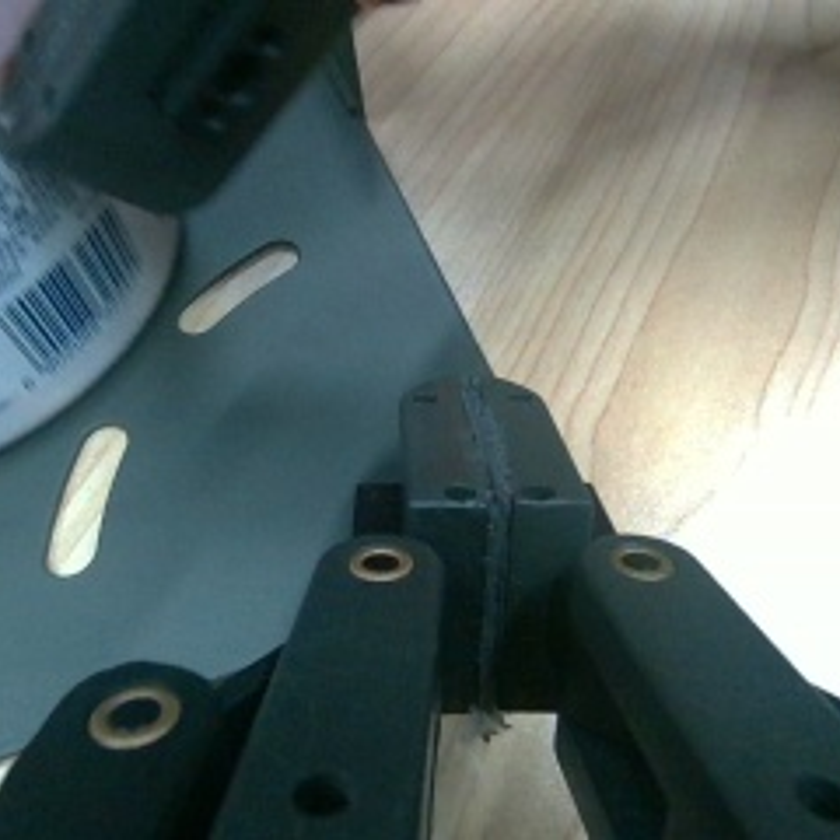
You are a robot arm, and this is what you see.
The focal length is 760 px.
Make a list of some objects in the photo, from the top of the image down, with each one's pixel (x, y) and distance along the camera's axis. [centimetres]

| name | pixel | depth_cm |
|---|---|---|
| black plastic part | [495, 488] | 7.9 |
| black plastic part | [341, 740] | 5.1 |

